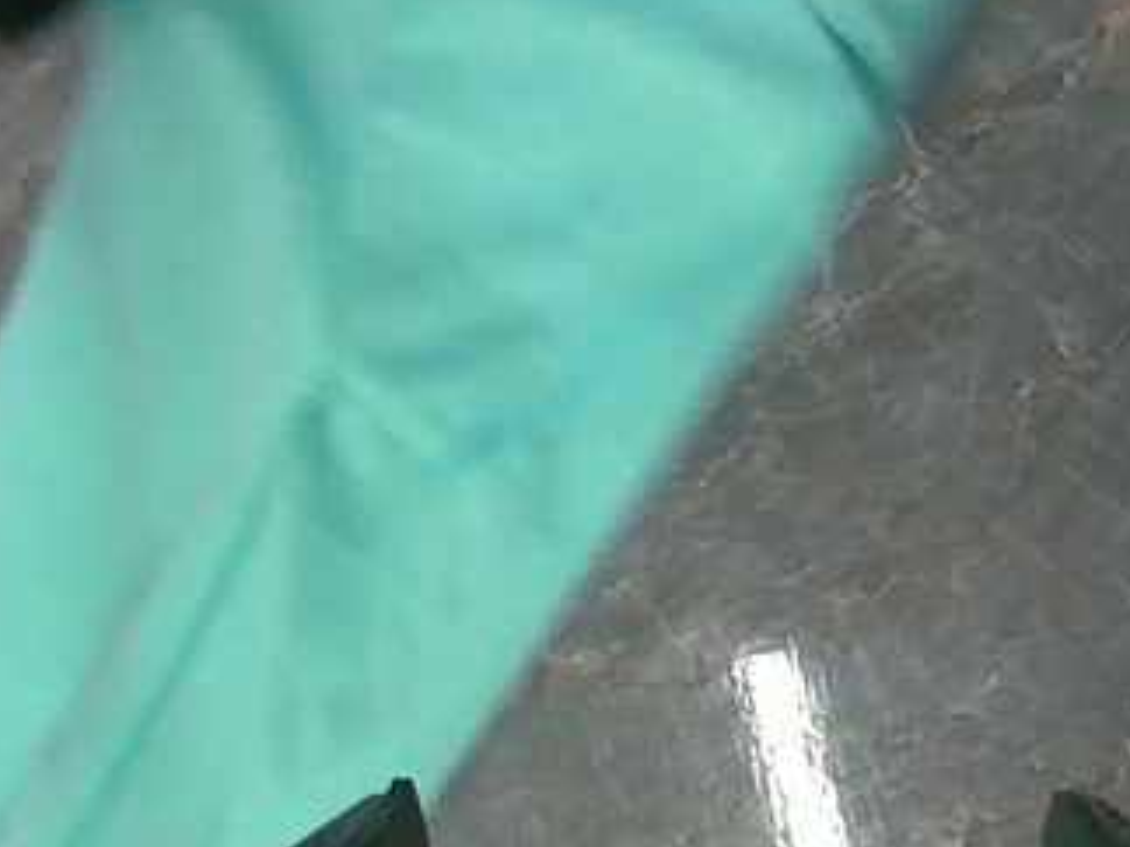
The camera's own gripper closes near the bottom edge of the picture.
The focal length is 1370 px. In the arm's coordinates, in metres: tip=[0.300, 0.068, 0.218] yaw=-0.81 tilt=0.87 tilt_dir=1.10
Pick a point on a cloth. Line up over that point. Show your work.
Cloth: pixel (512, 85)
Where the gripper would land: (1040, 664)
Offset right in the image ≈ -0.131 m
Offset up in the image ≈ 0.148 m
Image right, in the arm's axes = (cos(yaw), sin(yaw)) = (cos(-0.81), sin(-0.81)) = (0.689, -0.724)
Image up, in the arm's axes = (-sin(yaw), cos(yaw)) = (0.724, 0.689)
Move = offset right × image right + offset up × image up = -0.131 × (0.689, -0.724) + 0.148 × (0.724, 0.689) = (0.017, 0.197) m
Target = tip + move = (0.300, 0.068) + (0.017, 0.197) = (0.317, 0.265) m
Distance to move = √(0.017² + 0.197²) = 0.198 m
Lined up before the move (within 0.02 m)? 0.198 ≥ 0.02, so no
